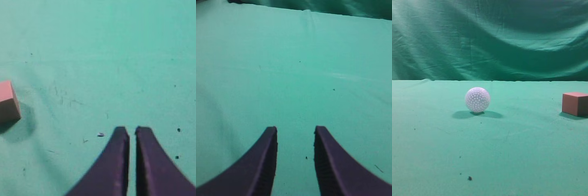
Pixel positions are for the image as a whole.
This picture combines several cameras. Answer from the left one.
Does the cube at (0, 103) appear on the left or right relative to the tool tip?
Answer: left
